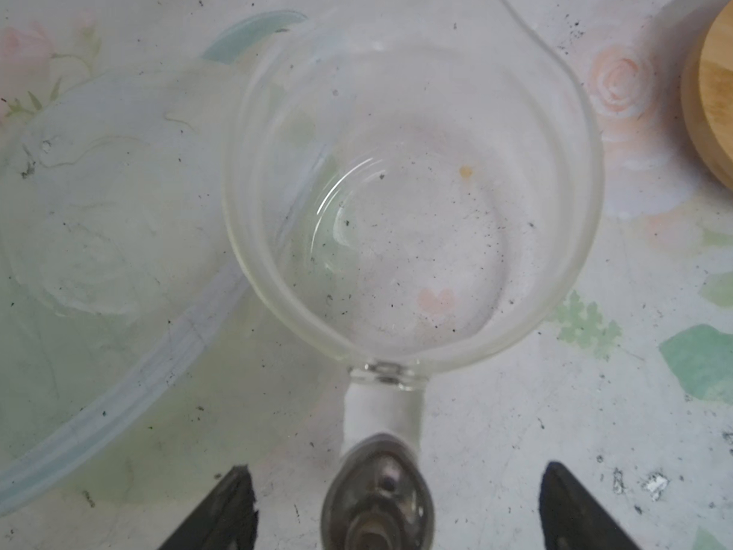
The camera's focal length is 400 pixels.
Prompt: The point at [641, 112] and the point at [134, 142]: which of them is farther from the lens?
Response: The point at [134, 142]

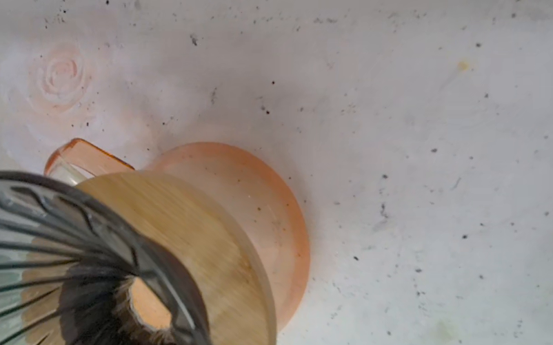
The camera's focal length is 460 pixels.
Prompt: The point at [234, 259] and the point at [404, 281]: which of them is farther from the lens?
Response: The point at [404, 281]

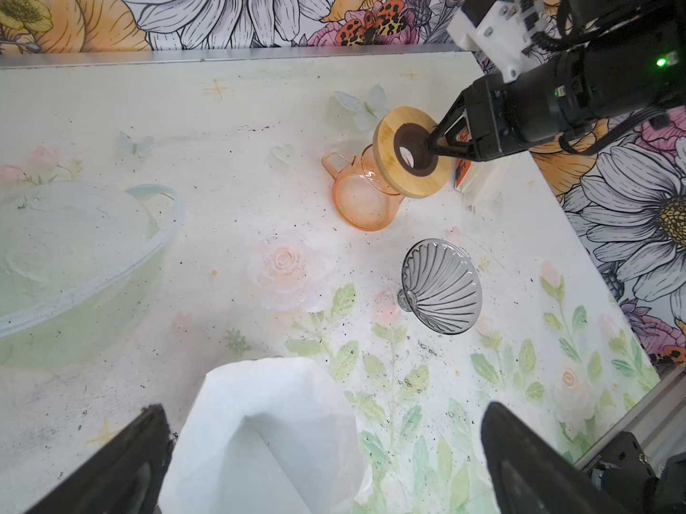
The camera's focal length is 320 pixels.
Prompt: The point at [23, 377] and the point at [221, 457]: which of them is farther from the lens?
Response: The point at [23, 377]

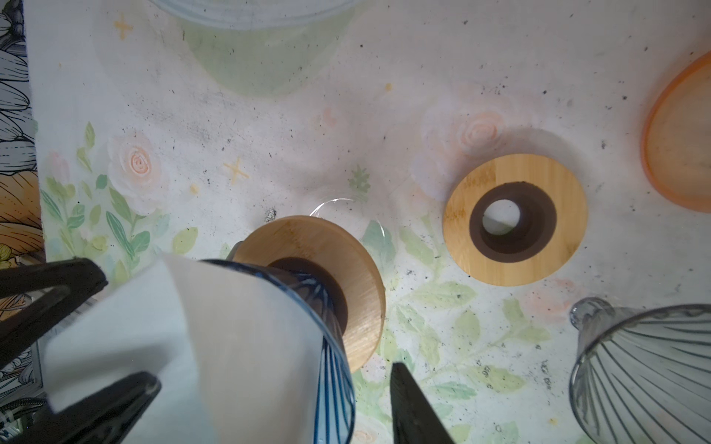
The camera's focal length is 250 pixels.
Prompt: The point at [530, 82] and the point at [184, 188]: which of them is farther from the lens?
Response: The point at [184, 188]

